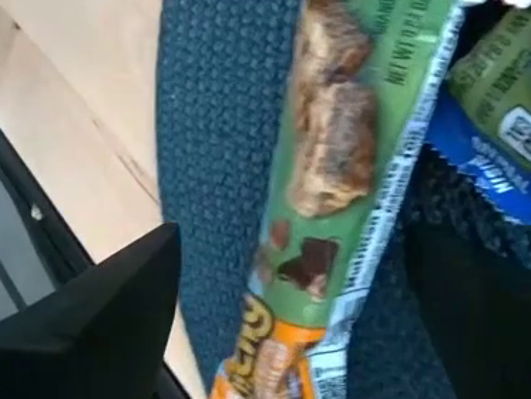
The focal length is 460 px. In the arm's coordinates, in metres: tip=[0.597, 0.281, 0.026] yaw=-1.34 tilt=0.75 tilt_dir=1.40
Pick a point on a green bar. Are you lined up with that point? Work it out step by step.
Green bar: pixel (352, 147)
Where the gripper would land, going straight down: (298, 237)
Gap right in the picture ≈ 0.015 m
Gap up in the picture ≈ 0.022 m
Picture right, in the arm's axes = (cos(yaw), sin(yaw)) = (cos(-1.34), sin(-1.34)) = (0.229, -0.973)
Picture up, in the arm's axes = (-sin(yaw), cos(yaw)) = (0.973, 0.229)
Move = gap right × picture right + gap up × picture up = 0.015 × (0.229, -0.973) + 0.022 × (0.973, 0.229) = (0.025, -0.010) m
Target = tip + move = (0.597, 0.281) + (0.025, -0.010) = (0.622, 0.271) m
Length of the move = √(0.025² + (-0.010)²) = 0.027 m
Lined up (within 0.02 m)? 0.027 ≥ 0.02, so no
